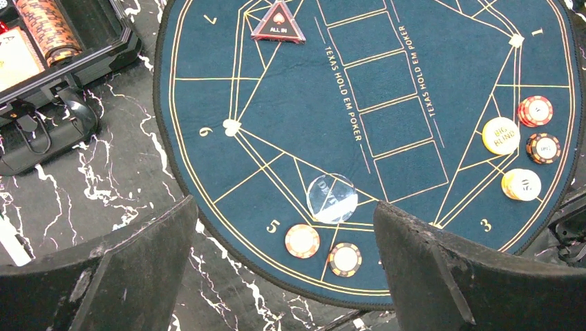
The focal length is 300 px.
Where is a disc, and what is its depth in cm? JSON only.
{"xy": [302, 237], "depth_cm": 36.4}
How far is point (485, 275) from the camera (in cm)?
6.5
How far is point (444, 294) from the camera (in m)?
0.082
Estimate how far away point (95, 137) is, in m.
0.372
